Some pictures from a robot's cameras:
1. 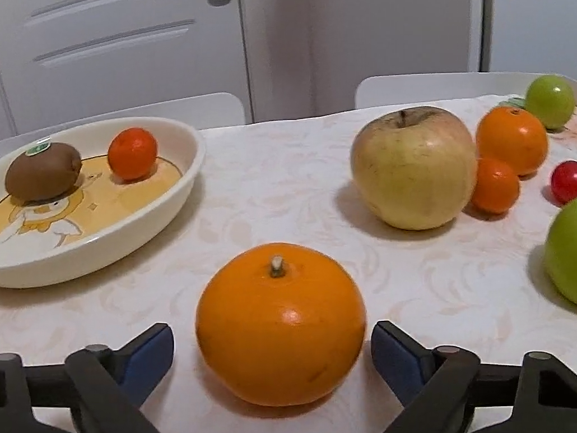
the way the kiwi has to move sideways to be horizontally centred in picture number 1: right.
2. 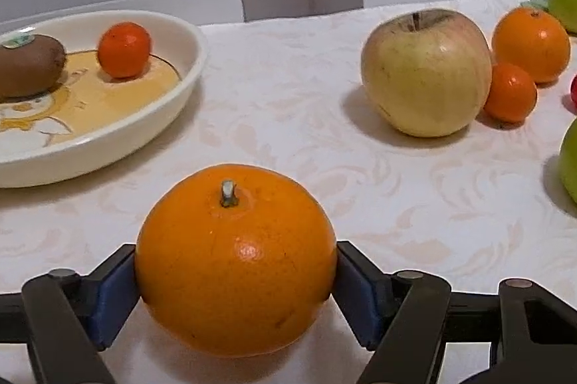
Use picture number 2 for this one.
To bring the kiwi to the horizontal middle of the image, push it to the right.
